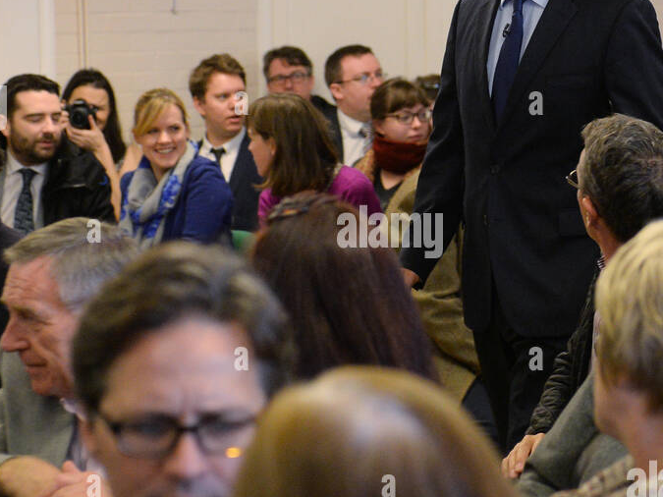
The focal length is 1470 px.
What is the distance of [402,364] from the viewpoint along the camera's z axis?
7.04 ft

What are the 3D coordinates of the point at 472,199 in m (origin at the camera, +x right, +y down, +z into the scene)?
(0.35, -0.12, 3.57)

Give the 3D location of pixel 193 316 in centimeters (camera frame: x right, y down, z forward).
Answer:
(-14, 7, 148)

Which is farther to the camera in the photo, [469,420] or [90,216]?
[90,216]

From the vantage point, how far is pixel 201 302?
58.4 inches

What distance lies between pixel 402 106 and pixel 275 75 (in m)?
1.99

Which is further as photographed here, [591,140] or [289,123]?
[289,123]

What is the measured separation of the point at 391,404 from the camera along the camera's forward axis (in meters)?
1.12

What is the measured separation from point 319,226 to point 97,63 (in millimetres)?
4898

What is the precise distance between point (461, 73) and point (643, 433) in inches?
79.4

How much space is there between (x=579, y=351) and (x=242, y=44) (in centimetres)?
461

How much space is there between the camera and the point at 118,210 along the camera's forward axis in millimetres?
5910

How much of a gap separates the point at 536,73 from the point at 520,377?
2.37 ft

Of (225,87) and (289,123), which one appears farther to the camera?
(225,87)

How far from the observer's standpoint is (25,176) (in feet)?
17.4

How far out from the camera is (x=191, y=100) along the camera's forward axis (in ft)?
23.8

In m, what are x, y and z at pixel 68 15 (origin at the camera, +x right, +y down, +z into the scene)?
(-1.22, -1.08, 6.89)

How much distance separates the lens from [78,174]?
5.30 meters

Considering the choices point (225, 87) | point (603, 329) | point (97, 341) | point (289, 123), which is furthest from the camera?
point (225, 87)

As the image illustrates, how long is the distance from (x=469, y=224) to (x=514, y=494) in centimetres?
248

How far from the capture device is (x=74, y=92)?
21.7 ft

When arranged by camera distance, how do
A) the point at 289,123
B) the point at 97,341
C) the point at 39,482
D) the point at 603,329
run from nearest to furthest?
the point at 97,341, the point at 603,329, the point at 39,482, the point at 289,123

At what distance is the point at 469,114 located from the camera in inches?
141
